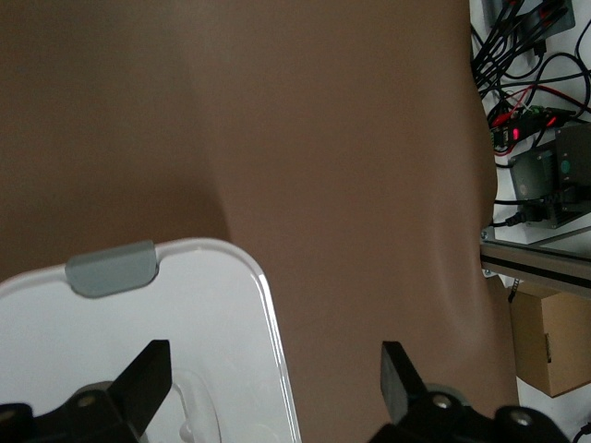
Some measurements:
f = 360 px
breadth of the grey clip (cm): 3.5
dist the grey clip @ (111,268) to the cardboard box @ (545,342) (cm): 60.1
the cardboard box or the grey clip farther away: cardboard box
